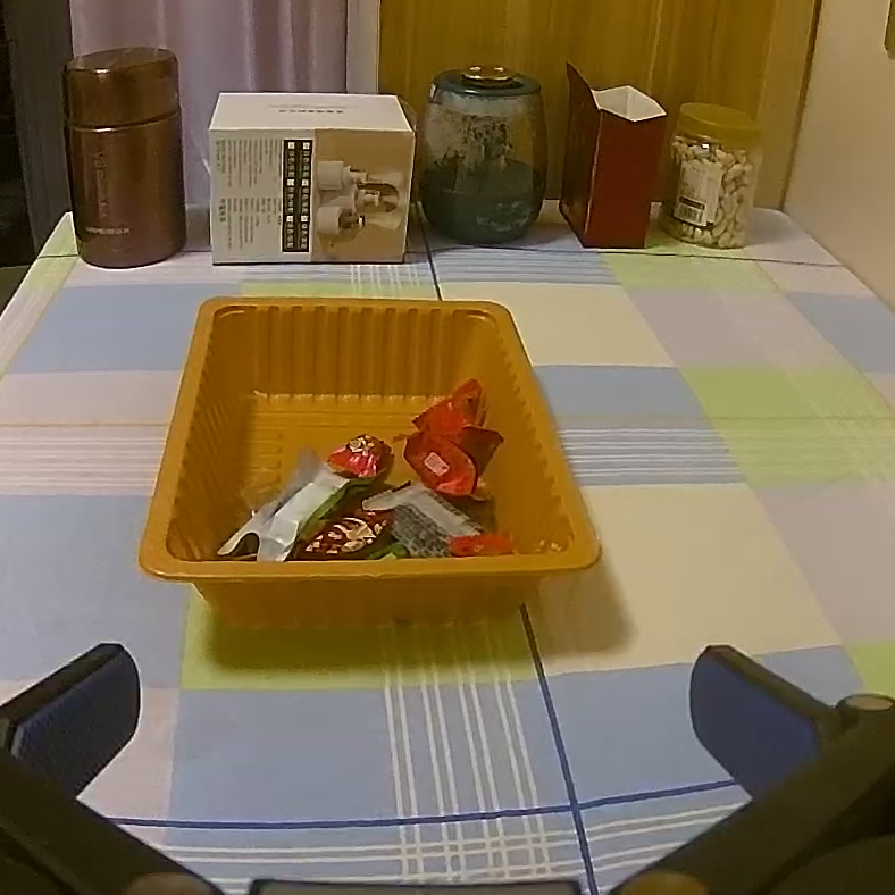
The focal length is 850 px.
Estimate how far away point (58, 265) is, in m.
0.770
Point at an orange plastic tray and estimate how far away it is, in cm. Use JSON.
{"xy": [283, 376], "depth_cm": 59.5}
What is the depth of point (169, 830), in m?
0.327
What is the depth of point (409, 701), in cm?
39.4
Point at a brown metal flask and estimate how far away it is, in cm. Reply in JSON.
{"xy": [126, 160], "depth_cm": 71.4}
